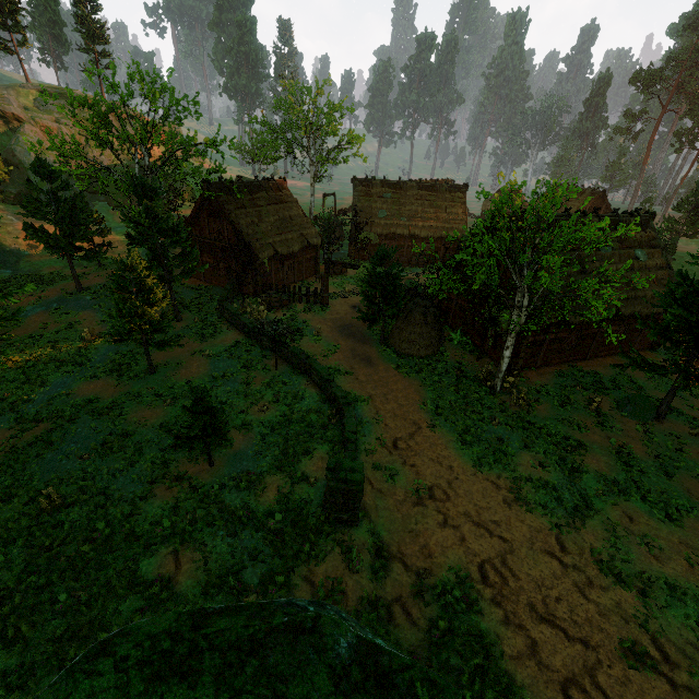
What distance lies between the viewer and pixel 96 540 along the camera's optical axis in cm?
1055

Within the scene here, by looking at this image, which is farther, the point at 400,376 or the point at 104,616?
the point at 400,376

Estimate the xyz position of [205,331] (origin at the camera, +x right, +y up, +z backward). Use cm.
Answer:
(-909, 114, -2211)

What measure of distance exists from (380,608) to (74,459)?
12185mm

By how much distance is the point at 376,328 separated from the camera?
23.8 m

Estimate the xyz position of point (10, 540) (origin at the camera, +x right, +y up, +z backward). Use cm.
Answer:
(-1000, -562, -1030)

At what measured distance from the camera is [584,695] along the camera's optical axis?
314 inches

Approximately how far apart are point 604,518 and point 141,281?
20.7m

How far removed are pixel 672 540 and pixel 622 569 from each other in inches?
96.7

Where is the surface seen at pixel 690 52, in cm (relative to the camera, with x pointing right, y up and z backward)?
(5426, 4714, -5556)

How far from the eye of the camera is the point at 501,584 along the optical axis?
10.2m

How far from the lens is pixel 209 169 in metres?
23.4

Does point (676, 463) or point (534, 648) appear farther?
point (676, 463)

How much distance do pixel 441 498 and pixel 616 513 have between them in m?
6.04

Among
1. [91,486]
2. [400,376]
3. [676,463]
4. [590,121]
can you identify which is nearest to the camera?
[91,486]

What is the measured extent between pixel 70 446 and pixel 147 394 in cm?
357

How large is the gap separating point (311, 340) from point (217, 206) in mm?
12515

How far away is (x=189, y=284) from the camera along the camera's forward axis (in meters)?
29.2

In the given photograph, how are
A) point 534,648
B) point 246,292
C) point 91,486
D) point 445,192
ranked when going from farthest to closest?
point 445,192, point 246,292, point 91,486, point 534,648

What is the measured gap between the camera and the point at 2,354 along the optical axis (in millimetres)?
13039

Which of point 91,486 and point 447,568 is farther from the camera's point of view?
point 91,486

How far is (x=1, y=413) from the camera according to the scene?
1578 cm

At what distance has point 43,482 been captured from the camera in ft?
40.3
